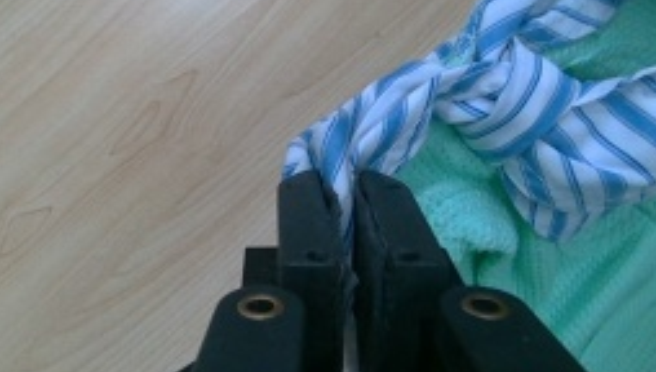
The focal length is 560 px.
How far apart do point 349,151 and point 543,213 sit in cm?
5.4

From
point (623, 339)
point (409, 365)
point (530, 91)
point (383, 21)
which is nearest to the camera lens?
point (409, 365)

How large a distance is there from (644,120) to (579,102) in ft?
0.04

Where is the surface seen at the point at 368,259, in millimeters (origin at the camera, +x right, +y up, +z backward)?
(6, -11, -84)

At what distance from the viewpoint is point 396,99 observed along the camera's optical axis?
3.87 inches

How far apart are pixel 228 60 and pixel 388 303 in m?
0.23

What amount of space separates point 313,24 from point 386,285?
0.24 m

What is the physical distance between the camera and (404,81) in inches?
3.96

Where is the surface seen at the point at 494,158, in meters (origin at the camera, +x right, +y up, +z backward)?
(0.033, 0.005, -0.117)

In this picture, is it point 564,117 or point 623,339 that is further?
point 623,339

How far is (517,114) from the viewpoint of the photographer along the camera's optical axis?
0.344 ft

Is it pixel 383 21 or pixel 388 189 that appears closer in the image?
pixel 388 189

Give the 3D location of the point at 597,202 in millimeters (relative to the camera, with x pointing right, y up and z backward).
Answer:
(53, -3, -116)

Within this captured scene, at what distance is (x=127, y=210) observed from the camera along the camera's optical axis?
252 mm

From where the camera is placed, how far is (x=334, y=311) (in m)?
0.08

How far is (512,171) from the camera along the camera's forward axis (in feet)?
0.39

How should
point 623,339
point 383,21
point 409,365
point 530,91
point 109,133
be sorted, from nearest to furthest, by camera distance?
point 409,365 → point 530,91 → point 623,339 → point 109,133 → point 383,21

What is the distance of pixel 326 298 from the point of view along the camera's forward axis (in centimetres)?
7.7

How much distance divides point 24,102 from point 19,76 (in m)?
0.02

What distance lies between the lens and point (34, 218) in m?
0.25

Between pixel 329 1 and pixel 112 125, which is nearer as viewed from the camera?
pixel 112 125

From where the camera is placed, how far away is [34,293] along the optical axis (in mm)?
236

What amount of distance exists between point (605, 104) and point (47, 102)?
264 millimetres
